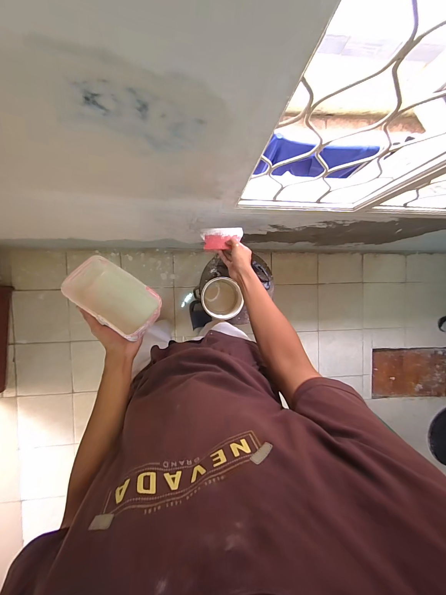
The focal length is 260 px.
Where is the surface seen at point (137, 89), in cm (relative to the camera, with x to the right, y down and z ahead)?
(-11.0, -26.6, 32.8)

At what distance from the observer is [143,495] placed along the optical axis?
24.2 centimetres

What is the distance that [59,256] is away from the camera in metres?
1.402

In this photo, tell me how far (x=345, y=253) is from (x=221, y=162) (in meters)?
1.340

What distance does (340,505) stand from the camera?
0.203 metres

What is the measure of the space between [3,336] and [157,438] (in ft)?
5.027

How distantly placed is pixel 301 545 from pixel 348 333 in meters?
1.627

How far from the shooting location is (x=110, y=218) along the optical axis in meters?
1.220

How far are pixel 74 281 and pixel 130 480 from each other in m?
0.409

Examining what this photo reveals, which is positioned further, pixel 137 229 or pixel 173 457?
pixel 137 229

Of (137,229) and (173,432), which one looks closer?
(173,432)

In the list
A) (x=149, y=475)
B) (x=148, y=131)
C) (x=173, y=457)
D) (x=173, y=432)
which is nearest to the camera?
(x=149, y=475)

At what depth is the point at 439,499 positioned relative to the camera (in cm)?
19.4

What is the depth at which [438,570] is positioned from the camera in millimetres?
164

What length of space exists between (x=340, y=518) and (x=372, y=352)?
178.6 centimetres

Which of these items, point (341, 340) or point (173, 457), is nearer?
point (173, 457)

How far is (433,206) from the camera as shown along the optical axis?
858 millimetres

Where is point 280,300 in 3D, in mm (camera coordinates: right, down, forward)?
(378, 22, 1698)

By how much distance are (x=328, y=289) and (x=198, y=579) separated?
1.609m

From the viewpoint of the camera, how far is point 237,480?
235mm

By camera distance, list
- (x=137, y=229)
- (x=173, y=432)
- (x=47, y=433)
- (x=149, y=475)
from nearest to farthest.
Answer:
(x=149, y=475) → (x=173, y=432) → (x=137, y=229) → (x=47, y=433)

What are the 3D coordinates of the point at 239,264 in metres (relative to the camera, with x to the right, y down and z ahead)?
(0.042, -0.082, 0.646)

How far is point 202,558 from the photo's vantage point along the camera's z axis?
180 millimetres
